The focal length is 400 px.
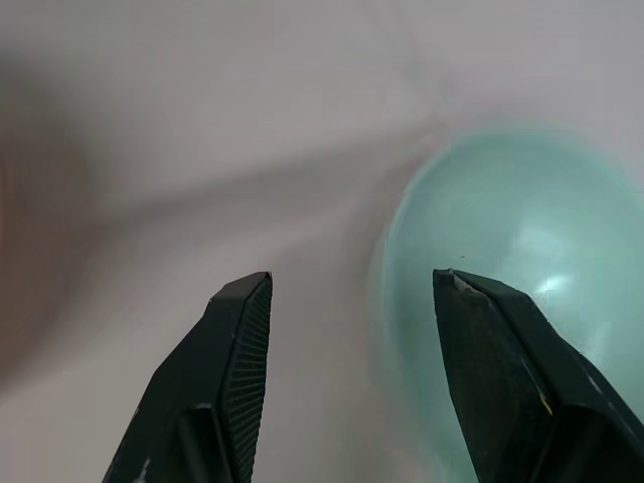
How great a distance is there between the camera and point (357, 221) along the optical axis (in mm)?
151

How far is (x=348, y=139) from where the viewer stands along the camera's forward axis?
16.5 centimetres

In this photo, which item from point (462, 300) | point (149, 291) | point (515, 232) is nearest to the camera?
point (462, 300)

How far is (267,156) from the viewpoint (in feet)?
0.496

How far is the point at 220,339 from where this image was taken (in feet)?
0.223

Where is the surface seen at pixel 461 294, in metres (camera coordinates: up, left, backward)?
(-0.011, -0.031, -0.085)

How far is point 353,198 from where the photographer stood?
0.155 metres

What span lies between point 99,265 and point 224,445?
0.277ft

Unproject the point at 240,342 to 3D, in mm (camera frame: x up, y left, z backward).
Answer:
(-18, 13, -69)

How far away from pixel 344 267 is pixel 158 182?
0.070m

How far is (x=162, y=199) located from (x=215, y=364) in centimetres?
8.5

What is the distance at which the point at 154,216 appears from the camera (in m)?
0.131

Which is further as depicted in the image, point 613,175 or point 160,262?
point 613,175

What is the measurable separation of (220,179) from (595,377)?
0.120 meters

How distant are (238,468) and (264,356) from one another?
0.024 meters

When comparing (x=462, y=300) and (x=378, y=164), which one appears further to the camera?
(x=378, y=164)

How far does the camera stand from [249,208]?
14.2 cm

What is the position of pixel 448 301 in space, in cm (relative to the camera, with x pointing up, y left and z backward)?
(-1.4, -3.1, -9.4)

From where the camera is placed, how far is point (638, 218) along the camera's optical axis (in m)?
0.167

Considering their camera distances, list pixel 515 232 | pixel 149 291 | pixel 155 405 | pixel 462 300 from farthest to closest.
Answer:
1. pixel 515 232
2. pixel 149 291
3. pixel 462 300
4. pixel 155 405

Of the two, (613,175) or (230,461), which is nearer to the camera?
(230,461)

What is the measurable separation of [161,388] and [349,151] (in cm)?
12.4

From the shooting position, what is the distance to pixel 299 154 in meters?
0.156
